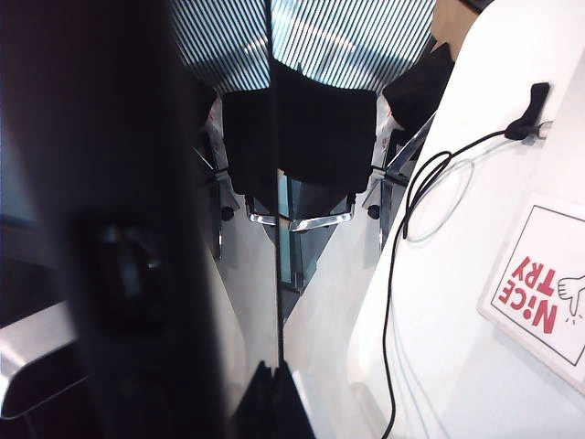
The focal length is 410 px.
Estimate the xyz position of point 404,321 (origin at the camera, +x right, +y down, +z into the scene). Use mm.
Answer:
(112, 108, 436)

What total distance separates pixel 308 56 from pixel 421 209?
1703 mm

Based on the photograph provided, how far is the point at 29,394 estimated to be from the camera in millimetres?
147

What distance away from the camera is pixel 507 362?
0.298 metres

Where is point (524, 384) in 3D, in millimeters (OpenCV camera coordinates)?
(152, 112, 281)

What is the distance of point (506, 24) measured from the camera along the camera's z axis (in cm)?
40.5

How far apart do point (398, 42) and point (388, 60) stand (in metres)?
0.090

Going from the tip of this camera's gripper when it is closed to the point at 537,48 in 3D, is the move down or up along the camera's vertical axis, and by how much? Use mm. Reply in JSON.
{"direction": "up", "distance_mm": 182}

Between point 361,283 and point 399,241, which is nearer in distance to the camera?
point 399,241

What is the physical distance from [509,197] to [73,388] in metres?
0.324

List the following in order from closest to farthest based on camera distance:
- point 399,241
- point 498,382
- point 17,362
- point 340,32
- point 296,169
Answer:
point 17,362 → point 498,382 → point 399,241 → point 296,169 → point 340,32

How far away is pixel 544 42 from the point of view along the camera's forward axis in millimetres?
348

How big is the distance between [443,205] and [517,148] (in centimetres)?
9.6

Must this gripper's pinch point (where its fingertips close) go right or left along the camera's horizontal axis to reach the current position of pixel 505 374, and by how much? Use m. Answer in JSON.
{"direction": "right", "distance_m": 0.157}

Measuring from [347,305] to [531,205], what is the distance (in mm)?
1876

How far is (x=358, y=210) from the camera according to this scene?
7.477ft

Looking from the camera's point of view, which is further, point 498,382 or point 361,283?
point 361,283

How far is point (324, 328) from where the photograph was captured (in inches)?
91.52

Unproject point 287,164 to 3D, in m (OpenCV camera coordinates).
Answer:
(-0.038, -0.195, 1.502)

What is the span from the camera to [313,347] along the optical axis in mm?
2400

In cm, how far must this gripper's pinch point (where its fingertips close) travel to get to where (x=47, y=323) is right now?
10.2

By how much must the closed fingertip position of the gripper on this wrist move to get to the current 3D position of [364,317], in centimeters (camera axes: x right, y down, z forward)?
(9.2, 8.7, 42.4)

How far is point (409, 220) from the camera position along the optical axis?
0.479 m

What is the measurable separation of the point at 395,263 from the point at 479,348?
16.6cm

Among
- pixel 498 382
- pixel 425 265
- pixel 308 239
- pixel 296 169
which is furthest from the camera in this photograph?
pixel 308 239

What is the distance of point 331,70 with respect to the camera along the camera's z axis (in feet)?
6.604

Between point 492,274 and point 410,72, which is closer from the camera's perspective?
point 492,274
